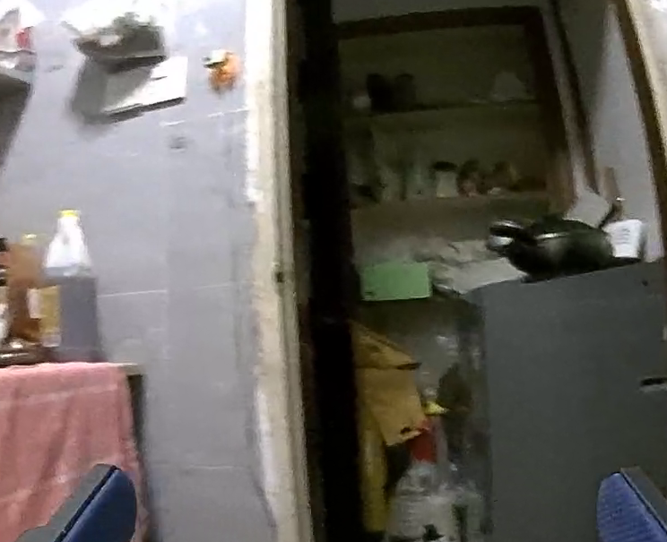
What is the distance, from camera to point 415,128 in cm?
213.7

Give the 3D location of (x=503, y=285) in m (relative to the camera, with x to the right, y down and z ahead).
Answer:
(0.356, 0.028, 1.123)

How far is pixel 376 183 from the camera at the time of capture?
6.959 ft

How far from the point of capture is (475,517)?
4.321 feet

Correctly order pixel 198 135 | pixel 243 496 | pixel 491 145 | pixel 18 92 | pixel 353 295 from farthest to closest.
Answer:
pixel 491 145
pixel 353 295
pixel 18 92
pixel 198 135
pixel 243 496

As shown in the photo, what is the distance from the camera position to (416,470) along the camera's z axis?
5.299 feet

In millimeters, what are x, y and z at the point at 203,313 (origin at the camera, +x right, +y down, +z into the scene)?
(-209, 66, 867)

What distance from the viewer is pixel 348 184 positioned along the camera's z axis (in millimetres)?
2090

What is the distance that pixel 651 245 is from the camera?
1.307 m

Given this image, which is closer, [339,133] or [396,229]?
[339,133]

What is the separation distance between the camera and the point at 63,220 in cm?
80.7

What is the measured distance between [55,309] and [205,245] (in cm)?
26.4

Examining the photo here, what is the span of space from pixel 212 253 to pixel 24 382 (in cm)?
38.1

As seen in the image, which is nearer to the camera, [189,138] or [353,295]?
[189,138]

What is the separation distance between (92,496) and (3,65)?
1116mm

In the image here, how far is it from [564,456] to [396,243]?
3.812 ft

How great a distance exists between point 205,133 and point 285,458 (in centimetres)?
55.1

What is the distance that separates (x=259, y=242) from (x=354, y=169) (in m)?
1.329

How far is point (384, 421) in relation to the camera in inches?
67.04

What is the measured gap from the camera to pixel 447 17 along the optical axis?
6.945ft

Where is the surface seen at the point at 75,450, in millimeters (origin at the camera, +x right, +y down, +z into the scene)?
(-345, 231, 647)

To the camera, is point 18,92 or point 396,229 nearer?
point 18,92

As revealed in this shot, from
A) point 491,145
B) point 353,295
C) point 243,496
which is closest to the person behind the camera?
point 243,496
